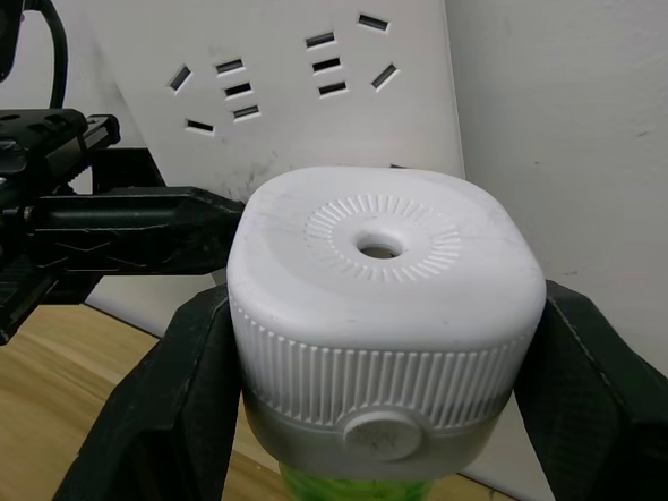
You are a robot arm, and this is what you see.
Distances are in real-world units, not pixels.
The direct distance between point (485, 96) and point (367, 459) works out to 4.8 in.
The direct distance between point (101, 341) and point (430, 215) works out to 17.0 in.
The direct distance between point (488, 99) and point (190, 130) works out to 3.8 in.
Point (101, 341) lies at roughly 17.0 in from the camera.
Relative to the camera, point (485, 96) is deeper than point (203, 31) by 1.7 in.
